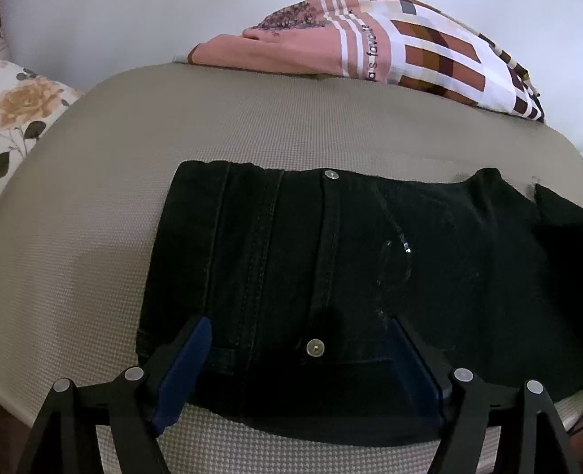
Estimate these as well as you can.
Estimate depth: pixel x=514, y=304.
16.4cm
What's the spatial distance between pixel x=514, y=304 and pixel x=302, y=40?
42.8cm
Check whether the distance from the camera to pixel x=212, y=451 exceeds 20cm. (yes/no)
no
Find the depth of pixel x=302, y=40.
34.4cm
Pixel x=81, y=300 — depth?
17.2cm
20cm: is pixel x=245, y=155 farther than that from the camera? (yes/no)
yes
